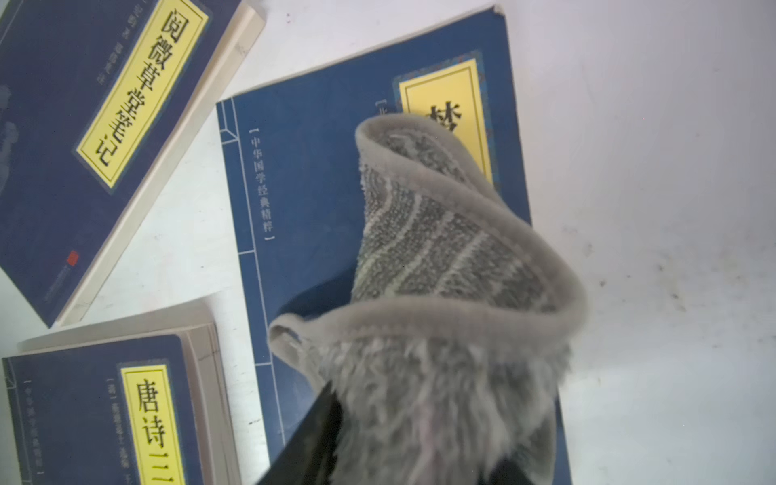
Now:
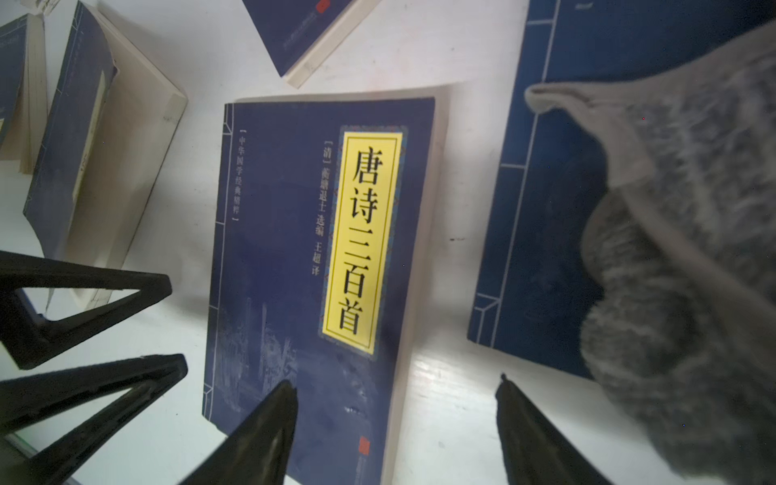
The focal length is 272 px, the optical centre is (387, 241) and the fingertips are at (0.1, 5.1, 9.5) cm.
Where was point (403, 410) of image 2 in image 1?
out of view
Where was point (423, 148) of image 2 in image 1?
[185, 374]
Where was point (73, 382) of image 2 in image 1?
out of view
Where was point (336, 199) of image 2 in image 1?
[130, 430]
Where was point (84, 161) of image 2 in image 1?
out of view
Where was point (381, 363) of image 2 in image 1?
out of view
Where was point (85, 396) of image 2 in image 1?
out of view
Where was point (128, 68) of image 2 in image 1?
out of view
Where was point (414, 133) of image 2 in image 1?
[174, 363]
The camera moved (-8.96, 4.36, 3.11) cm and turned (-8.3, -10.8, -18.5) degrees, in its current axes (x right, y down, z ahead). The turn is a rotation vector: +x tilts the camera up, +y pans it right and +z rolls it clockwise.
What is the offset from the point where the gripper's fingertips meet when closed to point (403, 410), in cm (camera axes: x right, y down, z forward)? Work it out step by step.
Match in image 1: out of view, so can't triangulate
Estimated depth ≈ 13.7 cm
Right of the camera ≈ 0.8 cm
Down from the camera ≈ 7.9 cm
Offset = (right, down, depth) − fingertips = (0.8, 7.9, 13.7) − (0.1, 5.1, 9.5) = (0.7, 2.8, 4.2) cm
Between the fingers? no
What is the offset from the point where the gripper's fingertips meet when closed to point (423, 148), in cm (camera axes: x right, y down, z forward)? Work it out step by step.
Match in image 1: (185, 374)
Lens distortion: small
With the camera's turn undone = (185, 374) rotated by (8.3, 10.8, 18.5) degrees = (241, 265)
Shift in x = 241 − 423 = -182 px
Pixels from centre = 241 − 387 = -146 px
Depth = (focal length × move right − pixels from centre × move ahead) / shift = (272 × (-8.96) − (-146) × 3.11) / (-182) = (-2437.12 − (-454.06)) / (-182) = -1983.06 / (-182) = 10.9 cm
Right of the camera ≈ 1.4 cm
Down from the camera ≈ -3.5 cm
Offset = (right, down, depth) − fingertips = (1.4, -3.5, 10.9) − (0.1, 5.1, 9.5) = (1.3, -8.6, 1.4) cm
Between the fingers? no
